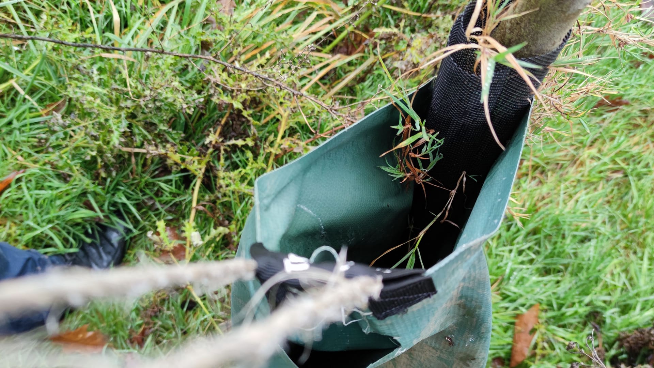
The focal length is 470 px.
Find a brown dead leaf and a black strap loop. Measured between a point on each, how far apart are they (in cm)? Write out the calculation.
Brown dead leaf: pixel (523, 335), depth: about 81.5 cm
Black strap loop: pixel (380, 307), depth: about 37.2 cm
Offset across the image: about 33.7 cm
Depth offset = 81.5 - 37.2 = 44.3 cm
Distance = sqrt(offset across the image^2 + depth offset^2) = sqrt(33.7^2 + 44.3^2) = 55.7 cm
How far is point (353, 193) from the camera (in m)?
0.542
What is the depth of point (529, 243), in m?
0.866
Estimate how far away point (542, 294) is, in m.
0.839
